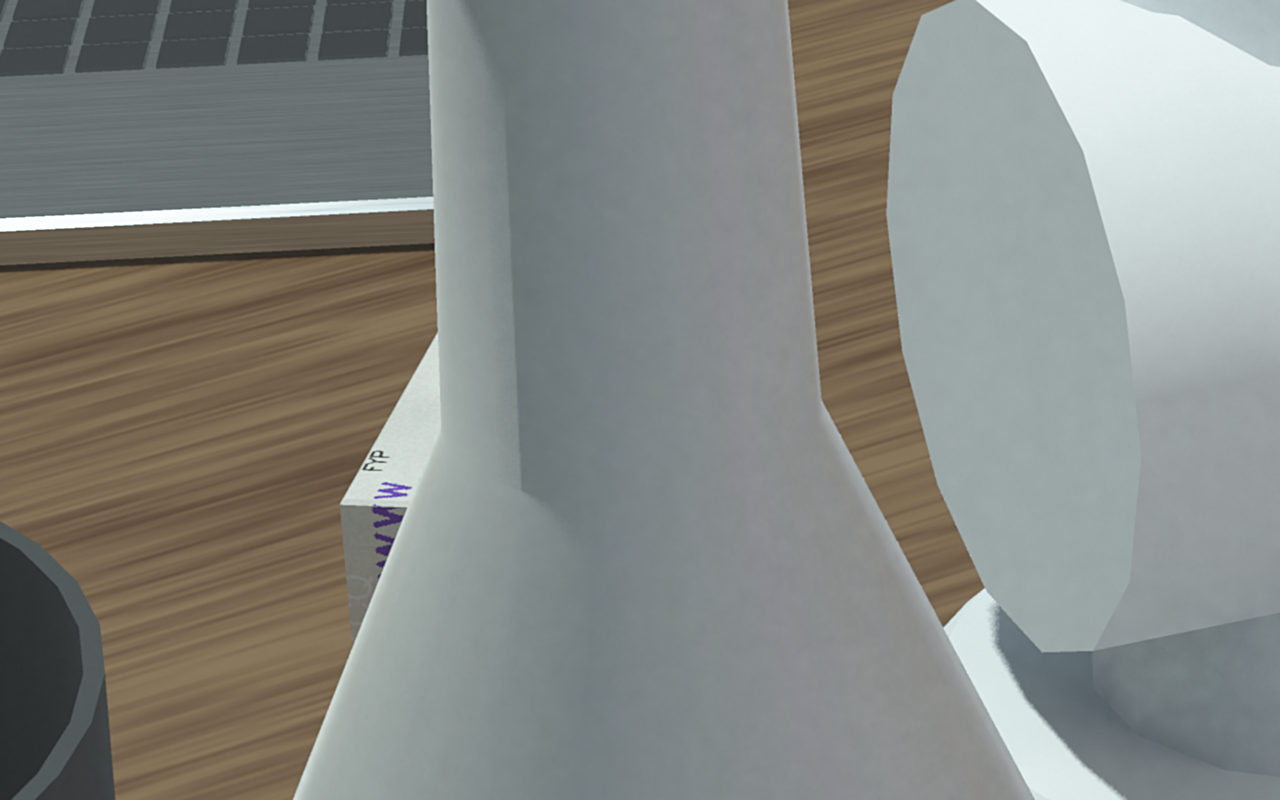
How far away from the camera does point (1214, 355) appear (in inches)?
27.47

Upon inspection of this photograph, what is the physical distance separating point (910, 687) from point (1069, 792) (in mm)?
354

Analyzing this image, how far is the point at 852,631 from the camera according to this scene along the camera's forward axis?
39.9 cm

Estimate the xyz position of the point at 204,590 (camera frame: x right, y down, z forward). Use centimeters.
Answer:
(-8.2, 3.6, 91.1)

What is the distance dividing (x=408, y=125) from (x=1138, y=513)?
415mm

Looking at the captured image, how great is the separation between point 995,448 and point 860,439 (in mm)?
200

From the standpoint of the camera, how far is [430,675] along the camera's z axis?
39.9cm

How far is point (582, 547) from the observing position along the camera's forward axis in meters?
0.392

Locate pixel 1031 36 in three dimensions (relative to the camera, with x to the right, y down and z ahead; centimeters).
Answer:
(5.8, -5.4, 71.3)

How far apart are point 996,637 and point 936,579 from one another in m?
0.099

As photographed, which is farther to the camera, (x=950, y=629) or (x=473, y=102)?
(x=950, y=629)

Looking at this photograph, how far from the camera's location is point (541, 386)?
1.276 feet

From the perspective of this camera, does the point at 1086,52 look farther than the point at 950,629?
No

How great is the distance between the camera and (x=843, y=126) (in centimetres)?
110.9

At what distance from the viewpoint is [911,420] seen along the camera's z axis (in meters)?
0.963

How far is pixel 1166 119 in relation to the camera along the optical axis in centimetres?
70.3

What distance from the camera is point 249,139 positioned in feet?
3.572

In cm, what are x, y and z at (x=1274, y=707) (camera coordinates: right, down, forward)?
(9.8, 4.8, 74.8)

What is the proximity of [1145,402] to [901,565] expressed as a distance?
0.291m

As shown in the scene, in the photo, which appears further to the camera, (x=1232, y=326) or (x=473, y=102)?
(x=1232, y=326)

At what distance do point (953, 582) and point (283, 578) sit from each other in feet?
0.415

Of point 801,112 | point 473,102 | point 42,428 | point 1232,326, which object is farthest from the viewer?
point 801,112

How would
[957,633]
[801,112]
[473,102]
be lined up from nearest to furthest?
1. [473,102]
2. [957,633]
3. [801,112]
